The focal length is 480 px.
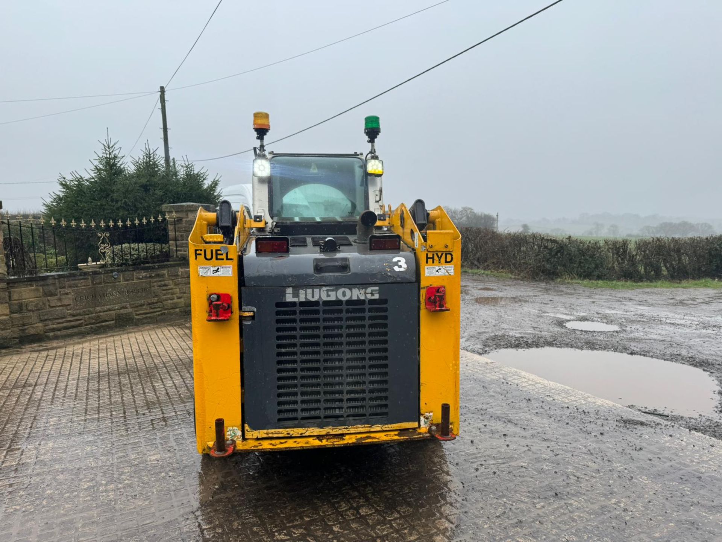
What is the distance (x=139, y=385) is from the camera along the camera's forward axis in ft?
20.6

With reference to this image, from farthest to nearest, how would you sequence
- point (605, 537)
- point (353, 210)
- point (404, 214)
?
point (353, 210) > point (404, 214) > point (605, 537)

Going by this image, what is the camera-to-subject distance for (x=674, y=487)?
12.3 ft

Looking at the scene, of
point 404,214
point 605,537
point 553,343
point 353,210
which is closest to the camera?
point 605,537

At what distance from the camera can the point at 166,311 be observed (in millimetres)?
10367

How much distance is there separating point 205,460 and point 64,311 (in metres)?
6.33

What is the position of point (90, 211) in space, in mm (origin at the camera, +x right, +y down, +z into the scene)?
(-6354, -1398, 11242)

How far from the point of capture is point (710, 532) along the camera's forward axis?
3221 mm

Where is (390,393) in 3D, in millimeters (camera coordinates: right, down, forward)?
(226, 936, 3676)

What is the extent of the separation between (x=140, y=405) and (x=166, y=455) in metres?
1.51

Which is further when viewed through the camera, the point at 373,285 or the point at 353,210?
the point at 353,210

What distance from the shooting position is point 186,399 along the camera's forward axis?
5.73 m

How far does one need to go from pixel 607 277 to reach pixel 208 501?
53.2 ft

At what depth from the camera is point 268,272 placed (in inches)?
138

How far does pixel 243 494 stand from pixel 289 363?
110 cm

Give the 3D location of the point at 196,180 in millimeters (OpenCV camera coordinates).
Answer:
(-4472, -2474, 13062)

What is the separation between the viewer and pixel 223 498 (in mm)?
3625

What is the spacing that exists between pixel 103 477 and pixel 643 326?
31.9ft

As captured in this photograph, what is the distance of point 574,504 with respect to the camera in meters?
3.53

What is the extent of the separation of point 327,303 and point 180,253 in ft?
26.1

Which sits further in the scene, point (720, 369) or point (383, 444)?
point (720, 369)

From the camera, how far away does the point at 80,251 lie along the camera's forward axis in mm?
10633

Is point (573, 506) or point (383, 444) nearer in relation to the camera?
point (573, 506)
